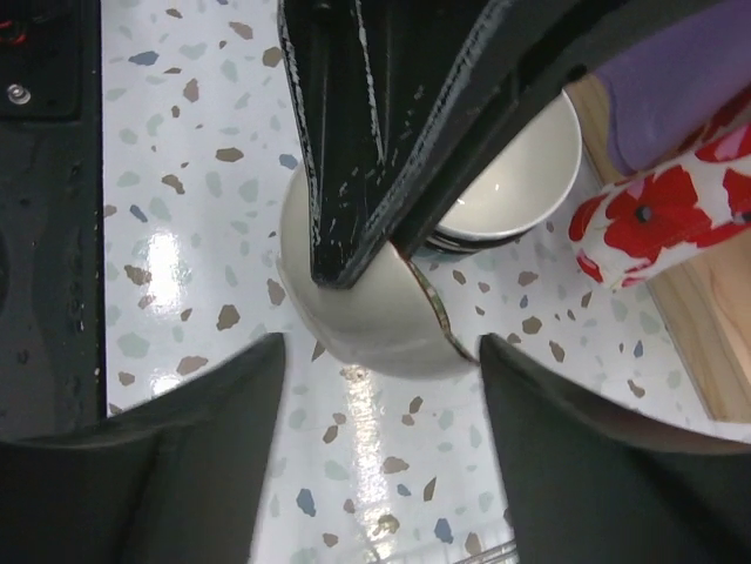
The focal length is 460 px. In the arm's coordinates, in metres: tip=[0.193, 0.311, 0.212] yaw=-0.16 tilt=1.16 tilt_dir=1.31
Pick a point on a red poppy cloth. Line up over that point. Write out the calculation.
Red poppy cloth: at (648, 222)
Where the gripper would land: (380, 344)
Gap right in the picture: about 0.161 m
Gap up in the picture: about 0.081 m
Picture right, in the arm's axes = (cos(yaw), sin(yaw)) = (cos(-0.16), sin(-0.16)) = (0.987, -0.159)
Picture up, in the arm's axes = (-sin(yaw), cos(yaw)) = (0.159, 0.987)
Move = gap right * picture right + gap up * picture up = 0.161 * (0.987, -0.159) + 0.081 * (0.159, 0.987) = (0.172, 0.054) m
New position = tip + move = (0.193, 0.311) + (0.172, 0.054) = (0.365, 0.365) m
Length of the move = sqrt(0.172^2 + 0.054^2) = 0.180 m
Lined up to begin with (within 0.02 m)? 0.180 >= 0.02, so no
